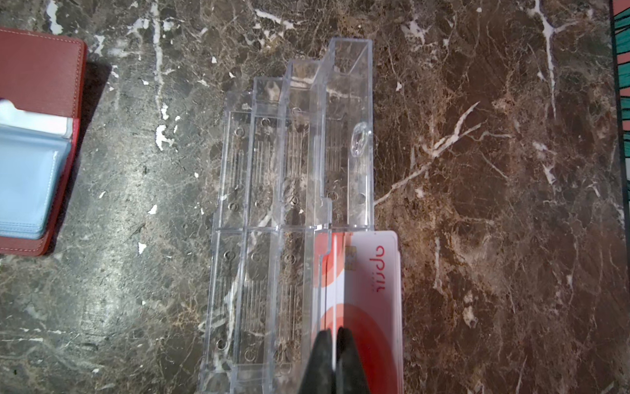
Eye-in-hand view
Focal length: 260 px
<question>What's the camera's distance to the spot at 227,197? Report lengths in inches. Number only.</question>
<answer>8.9</answer>
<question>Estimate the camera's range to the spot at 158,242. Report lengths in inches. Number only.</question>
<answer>8.5</answer>
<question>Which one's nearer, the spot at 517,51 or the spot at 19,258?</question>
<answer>spot at 19,258</answer>
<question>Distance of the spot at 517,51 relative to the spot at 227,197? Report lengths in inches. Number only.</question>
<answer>13.1</answer>
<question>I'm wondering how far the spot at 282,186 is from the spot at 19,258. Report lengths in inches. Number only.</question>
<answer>7.7</answer>
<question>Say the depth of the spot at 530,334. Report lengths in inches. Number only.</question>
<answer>8.9</answer>
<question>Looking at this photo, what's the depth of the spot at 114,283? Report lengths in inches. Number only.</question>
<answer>8.3</answer>
